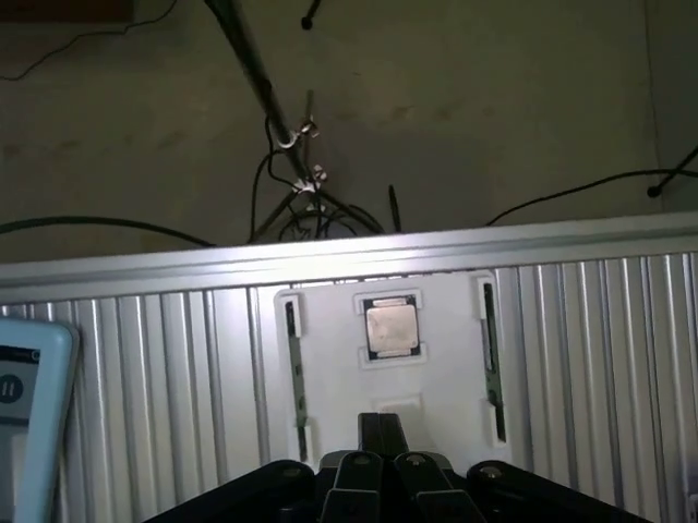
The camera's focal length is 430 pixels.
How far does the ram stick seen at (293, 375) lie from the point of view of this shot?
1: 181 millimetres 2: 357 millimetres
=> 2
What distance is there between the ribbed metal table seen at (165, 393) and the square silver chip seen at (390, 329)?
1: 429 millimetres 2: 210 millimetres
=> 2
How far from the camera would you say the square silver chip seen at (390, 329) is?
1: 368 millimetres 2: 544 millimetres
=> 1
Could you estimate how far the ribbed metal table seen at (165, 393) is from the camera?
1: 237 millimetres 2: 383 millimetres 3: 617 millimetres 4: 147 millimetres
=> 2
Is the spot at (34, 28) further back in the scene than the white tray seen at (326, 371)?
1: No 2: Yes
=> 2
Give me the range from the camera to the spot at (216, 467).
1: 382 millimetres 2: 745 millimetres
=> 1
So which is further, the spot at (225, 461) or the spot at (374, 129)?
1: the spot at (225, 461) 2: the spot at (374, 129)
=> 2
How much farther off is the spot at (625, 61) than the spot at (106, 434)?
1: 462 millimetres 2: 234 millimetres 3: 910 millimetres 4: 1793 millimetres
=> 3
